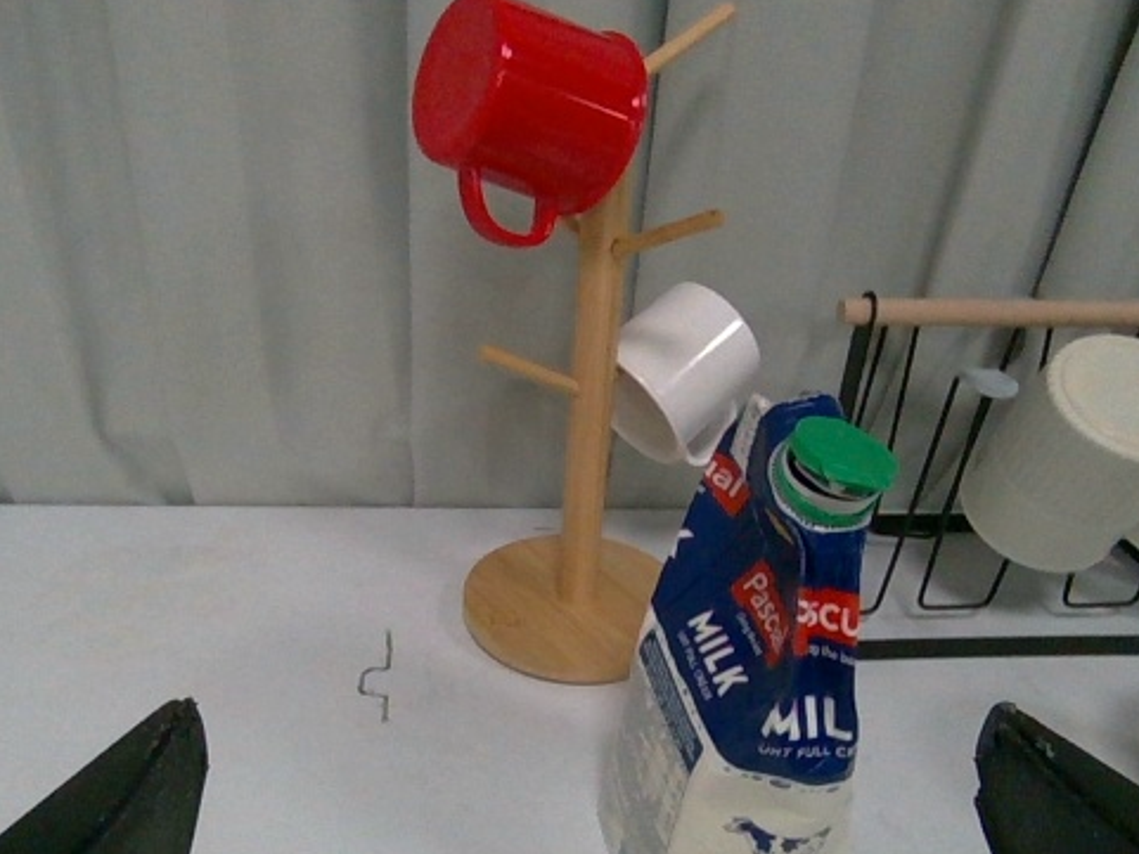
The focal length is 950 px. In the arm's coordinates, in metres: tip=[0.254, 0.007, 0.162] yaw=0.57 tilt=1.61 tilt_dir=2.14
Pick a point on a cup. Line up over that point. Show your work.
Cup: at (526, 95)
Where the gripper would land: below the image
Error right in the image: about 0.003 m
Error up in the image: about 0.296 m
Image right, in the arm's axes = (cos(yaw), sin(yaw)) = (cos(0.57), sin(0.57)) = (0.842, 0.540)
Image up, in the arm's axes = (-sin(yaw), cos(yaw)) = (-0.540, 0.842)
Move = error right * image right + error up * image up = 0.003 * (0.842, 0.540) + 0.296 * (-0.540, 0.842) = (-0.157, 0.251) m
Target = tip + move = (0.254, 0.007) + (-0.157, 0.251) = (0.097, 0.258) m
Distance to move = sqrt((-0.157)^2 + 0.251^2) = 0.296 m
Lined up before moving (within 0.02 m)? 0.296 >= 0.02, so no
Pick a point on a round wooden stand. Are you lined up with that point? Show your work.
Round wooden stand: at (538, 632)
Where the gripper would land: below the image
Error right in the image: about 0.026 m
Error up in the image: about 0.340 m
Image right, in the arm's axes = (cos(yaw), sin(yaw)) = (cos(0.57), sin(0.57)) = (0.842, 0.540)
Image up, in the arm's axes = (-sin(yaw), cos(yaw)) = (-0.540, 0.842)
Move = error right * image right + error up * image up = 0.026 * (0.842, 0.540) + 0.340 * (-0.540, 0.842) = (-0.162, 0.300) m
Target = tip + move = (0.254, 0.007) + (-0.162, 0.300) = (0.092, 0.307) m
Distance to move = sqrt((-0.162)^2 + 0.300^2) = 0.341 m
Lined up (within 0.02 m)? 0.341 >= 0.02, so no
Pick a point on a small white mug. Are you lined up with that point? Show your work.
Small white mug: at (1095, 438)
Where the gripper would land: below the image
Error right in the image: about 0.263 m
Error up in the image: about 0.302 m
Image right, in the arm's axes = (cos(yaw), sin(yaw)) = (cos(0.57), sin(0.57)) = (0.842, 0.540)
Image up, in the arm's axes = (-sin(yaw), cos(yaw)) = (-0.540, 0.842)
Move = error right * image right + error up * image up = 0.263 * (0.842, 0.540) + 0.302 * (-0.540, 0.842) = (0.058, 0.396) m
Target = tip + move = (0.254, 0.007) + (0.058, 0.396) = (0.312, 0.403) m
Distance to move = sqrt(0.058^2 + 0.396^2) = 0.400 m
Lined up (within 0.02 m)? 0.400 >= 0.02, so no
